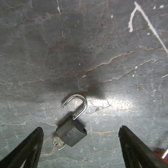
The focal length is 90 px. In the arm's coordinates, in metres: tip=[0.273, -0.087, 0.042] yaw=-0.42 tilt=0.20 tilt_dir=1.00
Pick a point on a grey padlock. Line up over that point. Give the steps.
Grey padlock: pixel (71, 134)
Where the gripper would land: (79, 112)
Offset right in the picture ~ -0.013 m
Offset up in the picture ~ -0.023 m
Picture right, in the arm's axes = (cos(yaw), sin(yaw)) = (cos(-0.42), sin(-0.42)) = (0.913, -0.408)
Picture up, in the arm's axes = (-sin(yaw), cos(yaw)) = (0.408, 0.913)
Move = offset right * picture right + offset up * picture up = -0.013 * (0.913, -0.408) + (-0.023) * (0.408, 0.913) = (-0.021, -0.016) m
Goal = tip + move = (0.273, -0.087) + (-0.021, -0.016) = (0.252, -0.103) m
Length of the move = sqrt((-0.021)**2 + (-0.016)**2) = 0.026 m
Already lined up (within 0.02 m)? 0.026 >= 0.02, so no
